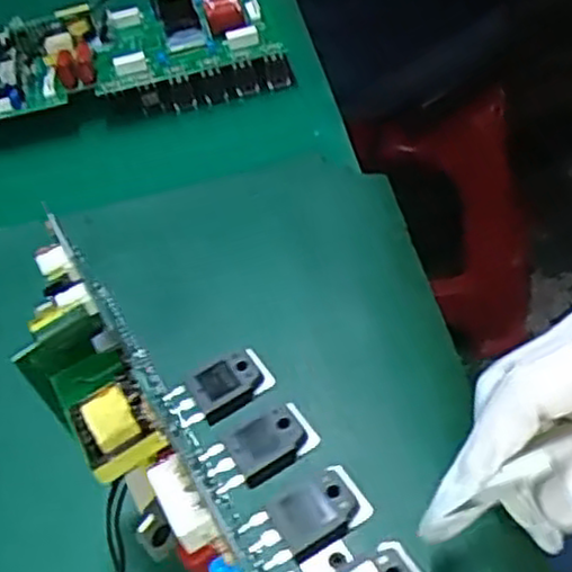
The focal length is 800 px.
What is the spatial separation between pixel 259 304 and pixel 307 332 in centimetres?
3.3

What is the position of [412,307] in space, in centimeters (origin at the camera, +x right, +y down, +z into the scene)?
(6.1, 1.1, 38.6)

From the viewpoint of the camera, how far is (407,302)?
15.31 inches

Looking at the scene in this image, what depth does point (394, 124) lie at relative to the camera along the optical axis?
98.3cm

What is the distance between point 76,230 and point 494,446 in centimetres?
28.8

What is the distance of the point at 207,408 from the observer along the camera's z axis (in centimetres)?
20.2

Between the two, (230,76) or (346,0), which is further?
(346,0)

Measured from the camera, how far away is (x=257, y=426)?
194 millimetres

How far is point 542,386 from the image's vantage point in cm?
26.5

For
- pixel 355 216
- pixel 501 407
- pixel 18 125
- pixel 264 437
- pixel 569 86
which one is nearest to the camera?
pixel 264 437

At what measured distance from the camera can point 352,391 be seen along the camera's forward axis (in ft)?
1.155

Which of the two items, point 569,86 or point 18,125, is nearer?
point 18,125

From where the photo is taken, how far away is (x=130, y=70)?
0.546m

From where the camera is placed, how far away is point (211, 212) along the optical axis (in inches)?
18.44

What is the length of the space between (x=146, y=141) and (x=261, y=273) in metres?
0.180

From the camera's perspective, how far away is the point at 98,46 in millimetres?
593

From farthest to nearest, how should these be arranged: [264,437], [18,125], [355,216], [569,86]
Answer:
1. [569,86]
2. [18,125]
3. [355,216]
4. [264,437]

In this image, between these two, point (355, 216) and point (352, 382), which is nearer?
point (352, 382)

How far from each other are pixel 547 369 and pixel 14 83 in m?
0.423

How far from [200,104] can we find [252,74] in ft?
0.137

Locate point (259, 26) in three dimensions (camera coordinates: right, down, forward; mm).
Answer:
(-19, -187, 573)

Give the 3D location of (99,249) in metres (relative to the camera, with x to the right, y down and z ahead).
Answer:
(-0.103, -0.020, 0.446)
